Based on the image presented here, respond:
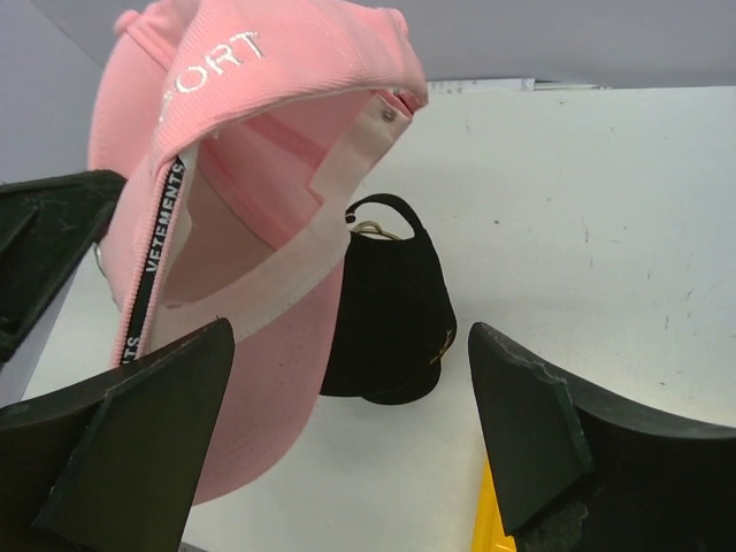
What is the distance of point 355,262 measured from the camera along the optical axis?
0.362 metres

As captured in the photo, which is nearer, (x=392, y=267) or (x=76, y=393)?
(x=76, y=393)

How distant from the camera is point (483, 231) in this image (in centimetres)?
60.4

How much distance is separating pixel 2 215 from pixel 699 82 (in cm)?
75.7

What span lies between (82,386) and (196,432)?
0.123ft

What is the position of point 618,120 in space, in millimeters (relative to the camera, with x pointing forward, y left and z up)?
(603, -338, 220)

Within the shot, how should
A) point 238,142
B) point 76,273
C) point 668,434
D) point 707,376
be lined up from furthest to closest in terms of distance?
point 76,273 → point 707,376 → point 238,142 → point 668,434

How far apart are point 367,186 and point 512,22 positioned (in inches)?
11.61

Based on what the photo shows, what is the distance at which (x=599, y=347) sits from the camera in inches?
20.16

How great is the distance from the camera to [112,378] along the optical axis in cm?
9.4

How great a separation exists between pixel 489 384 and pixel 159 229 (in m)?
0.095

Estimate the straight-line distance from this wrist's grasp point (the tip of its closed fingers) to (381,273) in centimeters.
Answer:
21.8

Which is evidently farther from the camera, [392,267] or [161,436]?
[392,267]

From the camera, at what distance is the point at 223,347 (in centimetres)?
14.2

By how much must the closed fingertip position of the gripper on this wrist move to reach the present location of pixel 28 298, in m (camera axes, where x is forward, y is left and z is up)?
(0.026, 0.128, 0.010)

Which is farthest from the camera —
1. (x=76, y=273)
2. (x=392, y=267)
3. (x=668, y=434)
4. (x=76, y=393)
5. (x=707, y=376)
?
(x=76, y=273)

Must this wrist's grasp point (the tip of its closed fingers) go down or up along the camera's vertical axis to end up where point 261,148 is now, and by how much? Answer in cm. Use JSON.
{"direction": "up", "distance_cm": 7.5}

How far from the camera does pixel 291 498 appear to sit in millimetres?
554

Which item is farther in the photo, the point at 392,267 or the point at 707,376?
the point at 707,376

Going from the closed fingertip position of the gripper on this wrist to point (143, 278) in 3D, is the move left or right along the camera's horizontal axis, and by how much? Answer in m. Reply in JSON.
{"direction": "left", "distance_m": 0.046}

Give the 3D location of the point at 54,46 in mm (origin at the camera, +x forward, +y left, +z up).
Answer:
(767, 541, 407)

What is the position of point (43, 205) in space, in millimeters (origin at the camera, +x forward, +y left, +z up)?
(181, 132, 31)

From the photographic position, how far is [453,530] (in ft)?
1.611

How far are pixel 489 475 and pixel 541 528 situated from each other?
39.7 centimetres

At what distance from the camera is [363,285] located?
1.184ft

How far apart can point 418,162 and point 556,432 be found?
2.060 ft

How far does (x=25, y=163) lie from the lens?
2.453ft
